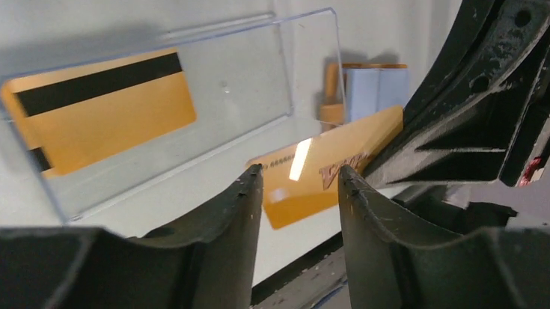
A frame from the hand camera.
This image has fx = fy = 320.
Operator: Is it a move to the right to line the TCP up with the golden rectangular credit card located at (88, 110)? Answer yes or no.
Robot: no
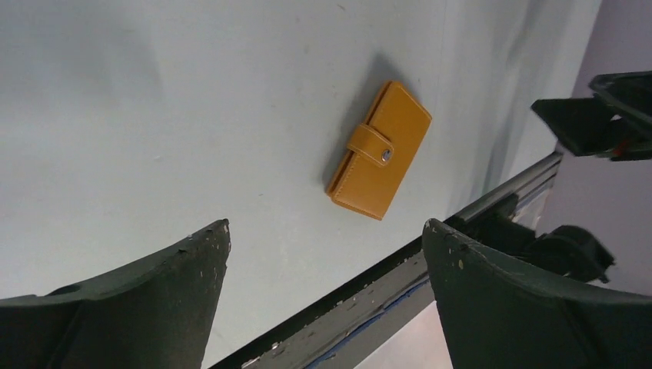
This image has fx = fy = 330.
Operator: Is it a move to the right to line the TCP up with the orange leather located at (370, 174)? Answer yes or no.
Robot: yes
